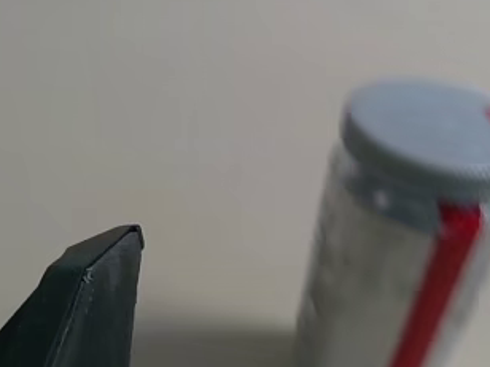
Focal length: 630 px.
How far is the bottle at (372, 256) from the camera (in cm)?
16.8
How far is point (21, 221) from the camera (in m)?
0.26
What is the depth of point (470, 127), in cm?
15.2
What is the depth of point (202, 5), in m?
0.50
